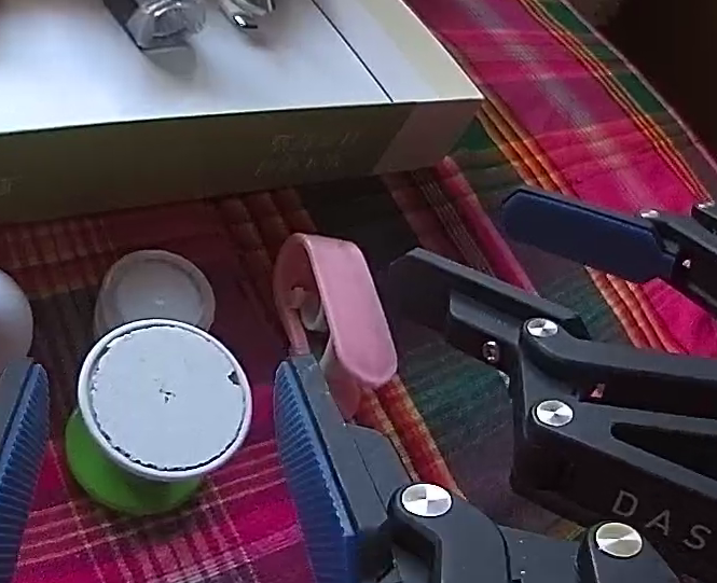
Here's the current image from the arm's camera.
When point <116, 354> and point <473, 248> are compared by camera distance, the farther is point <473, 248>.
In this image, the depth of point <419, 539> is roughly 80 mm.
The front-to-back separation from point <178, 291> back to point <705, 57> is 775 mm.
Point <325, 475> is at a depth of 90 mm.
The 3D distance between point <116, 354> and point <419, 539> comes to 71 mm.
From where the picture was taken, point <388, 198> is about 230 mm away.
